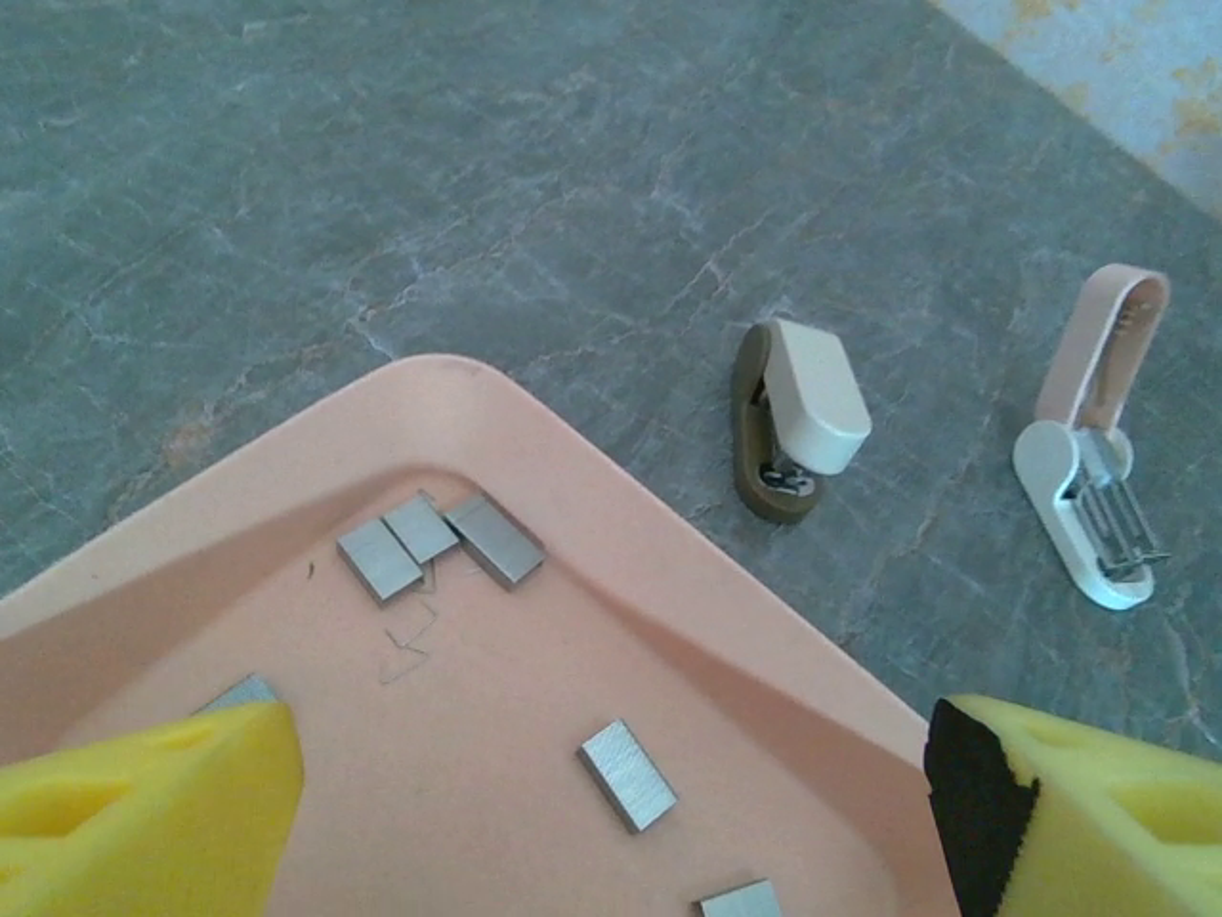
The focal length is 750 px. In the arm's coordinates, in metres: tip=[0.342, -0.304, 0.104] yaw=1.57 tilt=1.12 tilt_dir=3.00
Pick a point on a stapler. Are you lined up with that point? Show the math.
Stapler: at (1072, 457)
Spot straight below the gripper: (498, 858)
Error right in the picture ≈ 0.179 m
Error up in the picture ≈ 0.125 m
Picture right, in the arm's axes = (cos(yaw), sin(yaw)) = (cos(1.57), sin(1.57)) = (0.001, 1.000)
Picture up, in the arm's axes = (-sin(yaw), cos(yaw)) = (-1.000, 0.001)
Move = error right · picture right + error up · picture up = 0.179 · (0.001, 1.000) + 0.125 · (-1.000, 0.001) = (-0.125, 0.179) m
Target = tip + move = (0.342, -0.304) + (-0.125, 0.179) = (0.217, -0.125) m
Length of the move = √((-0.125)² + 0.179²) = 0.218 m
Lined up (within 0.02 m)? 0.218 ≥ 0.02, so no
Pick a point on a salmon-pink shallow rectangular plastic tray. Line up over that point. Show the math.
Salmon-pink shallow rectangular plastic tray: at (451, 803)
Spot straight below the gripper: (498, 858)
Error right in the picture ≈ -0.012 m
Error up in the picture ≈ 0.010 m
Picture right, in the arm's axes = (cos(yaw), sin(yaw)) = (cos(1.57), sin(1.57)) = (0.001, 1.000)
Picture up, in the arm's axes = (-sin(yaw), cos(yaw)) = (-1.000, 0.001)
Move = error right · picture right + error up · picture up = -0.012 · (0.001, 1.000) + 0.010 · (-1.000, 0.001) = (-0.010, -0.012) m
Target = tip + move = (0.342, -0.304) + (-0.010, -0.012) = (0.332, -0.316) m
Length of the move = √((-0.010)² + (-0.012)²) = 0.016 m
Lined up already (within 0.02 m)? 0.016 < 0.02, so yes
